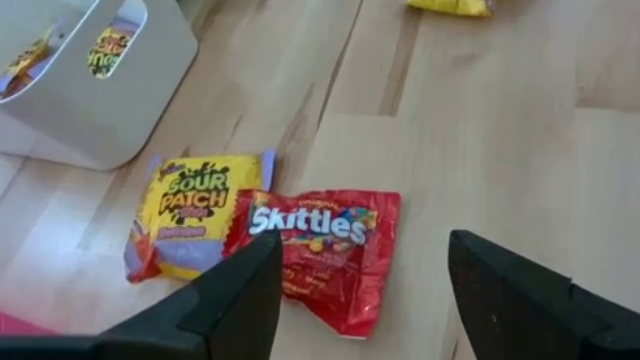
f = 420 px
(1) What's the depth of point column 146, row 302 in this frame?
Solution: 22.4 centimeters
(2) How much distance separates the camera from point column 449, row 69?
Solution: 23.8 centimeters
(3) Need the camera-distance difference: point column 87, row 202 minus point column 524, row 37.
Solution: 4.2 centimeters
(4) camera to point column 93, row 122 distance pls
Solution: 24.5 centimeters
(5) Find the distance between point column 363, row 70 and the camera.
Solution: 25.7 centimeters
